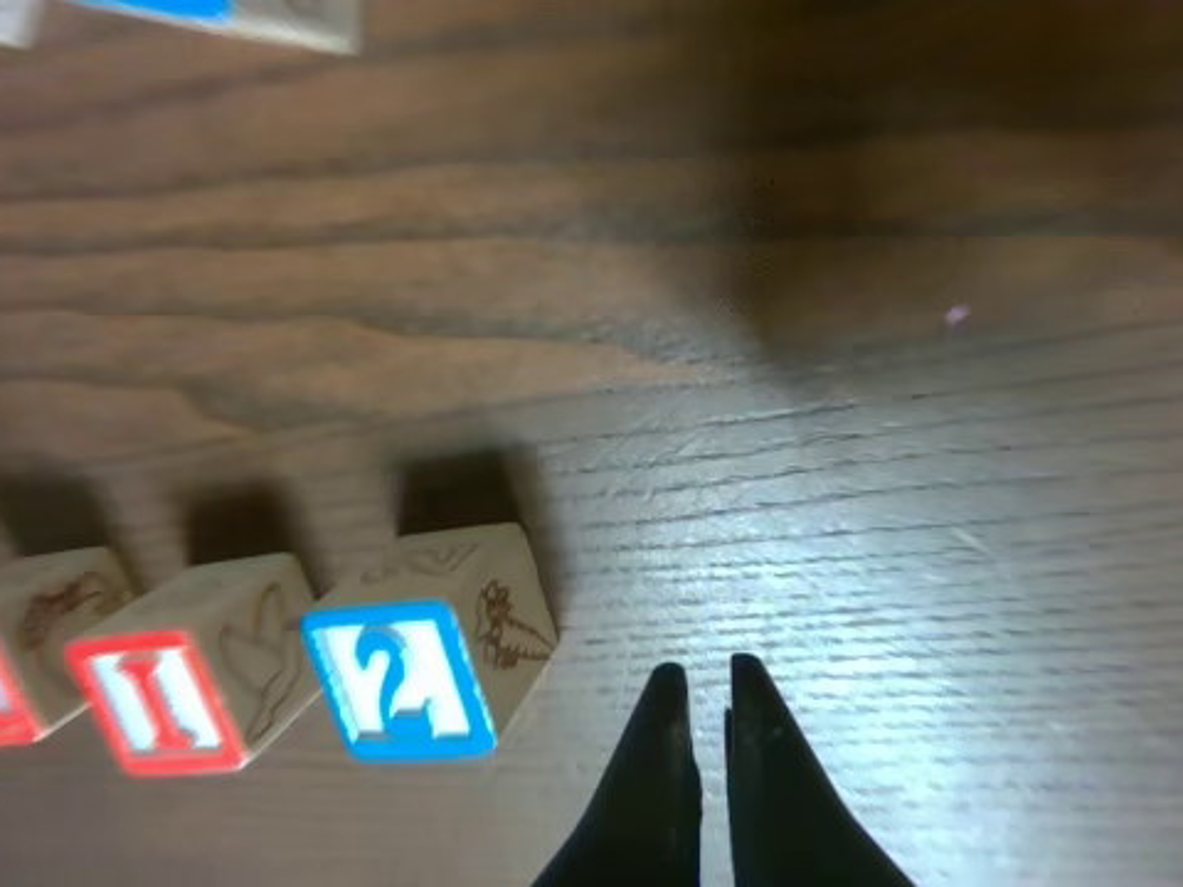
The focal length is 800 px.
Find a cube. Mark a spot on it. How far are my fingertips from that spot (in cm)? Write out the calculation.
Where the fingertips would meet: at (685, 733), depth ≈ 9.5 cm
Cube: at (430, 631), depth ≈ 12.8 cm
Forward = object depth - fingertip depth = 12.8 - 9.5 = 3.3 cm
Right of the fingertips ≈ -4.1 cm
Down from the fingertips ≈ -0.4 cm
Distance = √(forward² + right² + down²) = √(3.3² + (-4.1)² + (-0.4)²) = 5.3 cm
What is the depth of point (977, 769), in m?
0.15
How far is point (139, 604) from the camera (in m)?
0.16
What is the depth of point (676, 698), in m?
0.08
